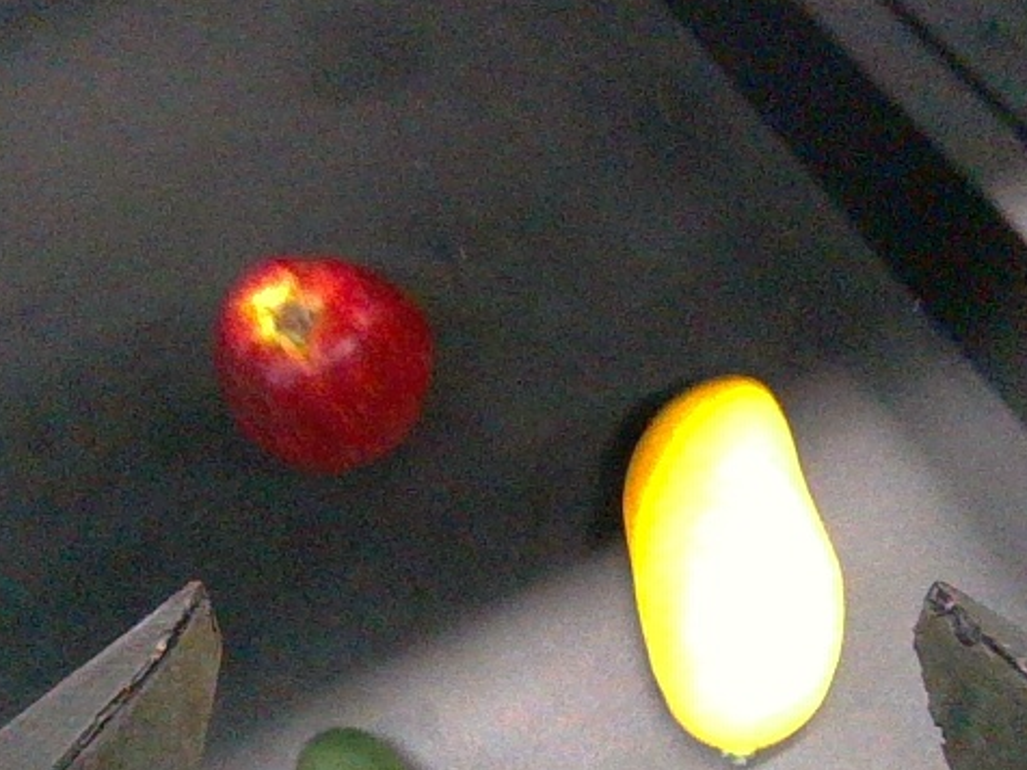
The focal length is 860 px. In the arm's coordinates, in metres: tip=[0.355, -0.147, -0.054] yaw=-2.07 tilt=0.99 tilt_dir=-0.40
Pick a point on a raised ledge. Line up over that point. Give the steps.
Raised ledge: pixel (997, 167)
Going straight down, the gripper lands at: (593, 756)
Error right in the image: about 0.140 m
Error up in the image: about 0.171 m
Image right, in the arm's axes = (cos(yaw), sin(yaw)) = (cos(-2.07), sin(-2.07)) = (-0.479, -0.878)
Image up, in the arm's axes = (-sin(yaw), cos(yaw)) = (0.878, -0.479)
Move = error right * image right + error up * image up = 0.140 * (-0.479, -0.878) + 0.171 * (0.878, -0.479) = (0.083, -0.205) m
Goal = tip + move = (0.355, -0.147) + (0.083, -0.205) = (0.438, -0.352) m
Distance to move = sqrt(0.083^2 + (-0.205)^2) = 0.221 m
Already lined up (within 0.02 m)? 0.221 >= 0.02, so no
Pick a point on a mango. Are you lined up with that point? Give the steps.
Mango: pixel (734, 559)
Going straight down, the gripper lands at: (593, 756)
Error right in the image: about 0.046 m
Error up in the image: about 0.053 m
Image right, in the arm's axes = (cos(yaw), sin(yaw)) = (cos(-2.07), sin(-2.07)) = (-0.479, -0.878)
Image up, in the arm's axes = (-sin(yaw), cos(yaw)) = (0.878, -0.479)
Move = error right * image right + error up * image up = 0.046 * (-0.479, -0.878) + 0.053 * (0.878, -0.479) = (0.025, -0.066) m
Goal = tip + move = (0.355, -0.147) + (0.025, -0.066) = (0.380, -0.213) m
Distance to move = sqrt(0.025^2 + (-0.066)^2) = 0.071 m
Lined up (within 0.02 m)? 0.071 >= 0.02, so no
